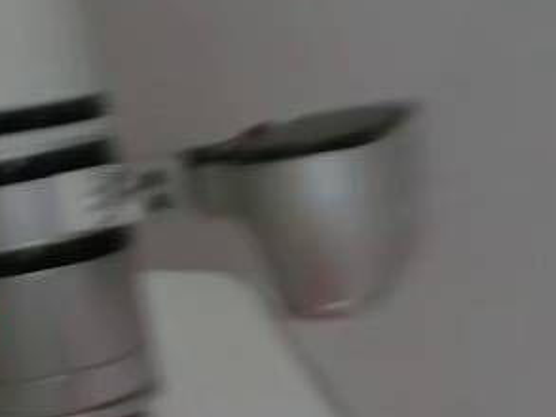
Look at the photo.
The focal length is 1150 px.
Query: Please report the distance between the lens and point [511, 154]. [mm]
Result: 607
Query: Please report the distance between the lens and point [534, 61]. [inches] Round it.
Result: 23
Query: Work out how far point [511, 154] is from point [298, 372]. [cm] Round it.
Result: 24
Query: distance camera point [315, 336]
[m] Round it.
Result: 0.77
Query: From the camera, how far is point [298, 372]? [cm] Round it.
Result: 77
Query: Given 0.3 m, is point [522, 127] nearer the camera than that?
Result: No
